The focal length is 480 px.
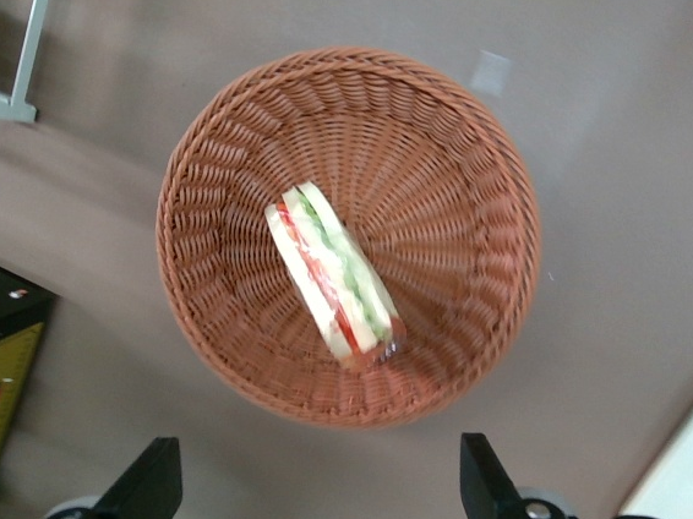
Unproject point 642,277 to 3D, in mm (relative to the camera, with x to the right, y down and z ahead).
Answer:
(254, 15, 401)

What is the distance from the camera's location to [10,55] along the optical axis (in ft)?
1.336

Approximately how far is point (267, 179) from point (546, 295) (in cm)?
26.1

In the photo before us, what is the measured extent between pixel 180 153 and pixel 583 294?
0.352m

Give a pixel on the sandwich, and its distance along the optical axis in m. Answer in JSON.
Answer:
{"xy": [331, 273], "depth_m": 0.333}

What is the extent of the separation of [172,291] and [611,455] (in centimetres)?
42.2

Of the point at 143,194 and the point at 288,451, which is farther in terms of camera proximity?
the point at 288,451

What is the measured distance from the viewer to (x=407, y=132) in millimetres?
384

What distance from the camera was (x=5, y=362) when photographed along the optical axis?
1.349ft

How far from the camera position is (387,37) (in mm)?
382

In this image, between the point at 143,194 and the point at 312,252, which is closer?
the point at 312,252

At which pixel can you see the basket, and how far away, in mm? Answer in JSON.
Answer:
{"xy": [471, 187], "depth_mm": 384}

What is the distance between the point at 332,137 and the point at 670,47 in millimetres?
272

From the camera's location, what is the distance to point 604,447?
43.4 cm

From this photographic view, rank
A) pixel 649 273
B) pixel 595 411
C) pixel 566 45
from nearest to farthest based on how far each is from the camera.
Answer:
1. pixel 566 45
2. pixel 649 273
3. pixel 595 411

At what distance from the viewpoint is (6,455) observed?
0.488 m

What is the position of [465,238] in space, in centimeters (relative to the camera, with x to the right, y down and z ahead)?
(9.9, -1.8, 39.4)

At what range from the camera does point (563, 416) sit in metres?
0.432

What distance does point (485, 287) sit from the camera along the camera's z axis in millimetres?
386
